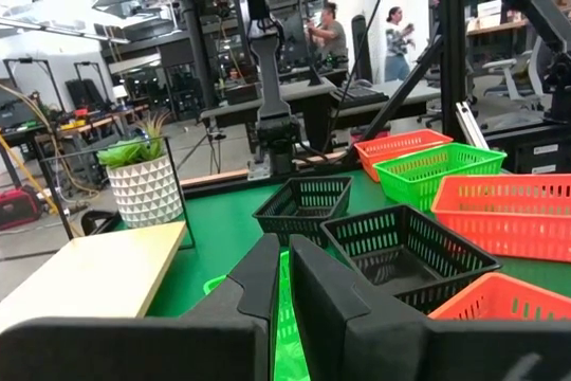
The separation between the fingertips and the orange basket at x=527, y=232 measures 35.2 cm.
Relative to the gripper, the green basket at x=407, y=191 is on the right.
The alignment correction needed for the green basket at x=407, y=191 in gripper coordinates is 21.2 cm to the right and 10.6 cm down.
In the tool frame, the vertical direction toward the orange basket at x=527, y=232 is down.
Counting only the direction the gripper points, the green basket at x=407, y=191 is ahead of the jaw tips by 35.9 cm.
